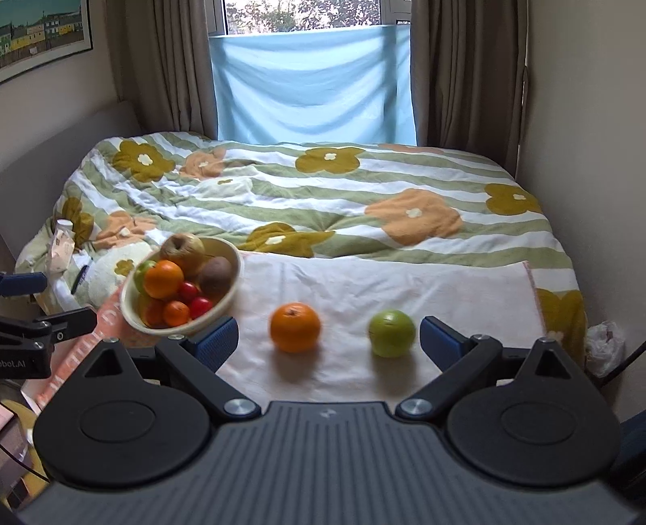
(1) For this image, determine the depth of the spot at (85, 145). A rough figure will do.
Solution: 42 inches
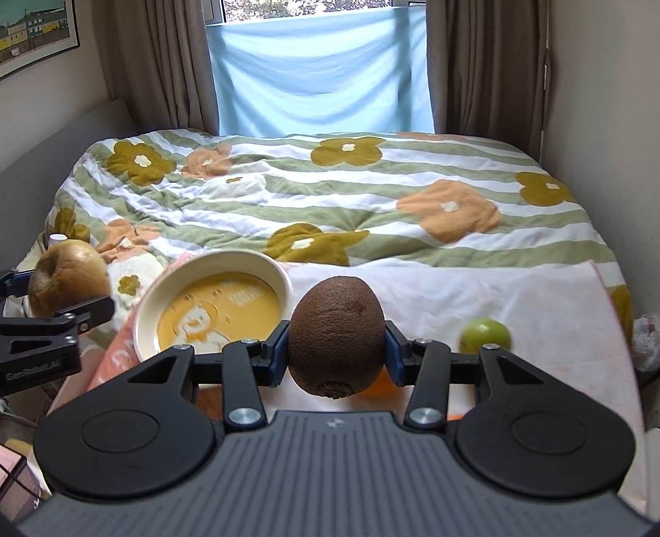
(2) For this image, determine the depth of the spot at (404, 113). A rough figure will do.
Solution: 56 inches
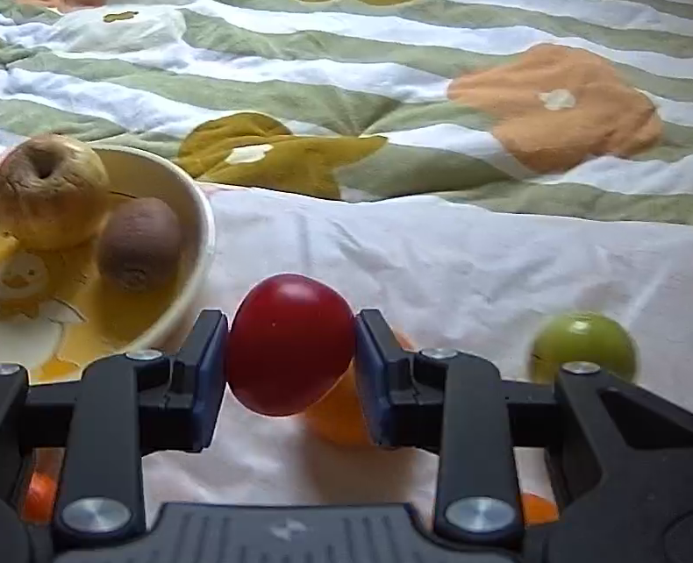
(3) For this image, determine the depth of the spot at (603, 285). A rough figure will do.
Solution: 15 inches
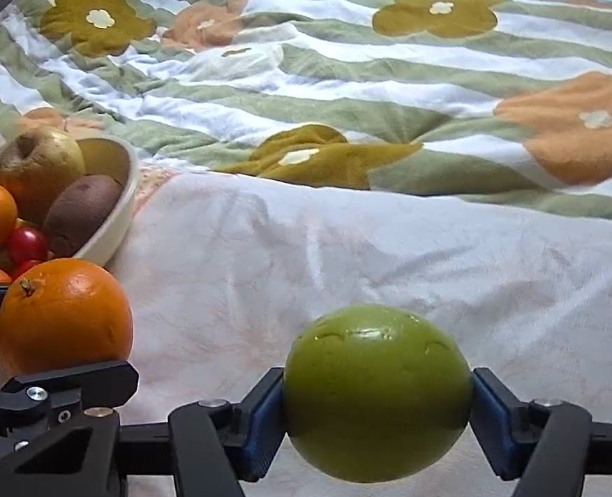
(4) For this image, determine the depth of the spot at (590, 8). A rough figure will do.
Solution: 33 inches
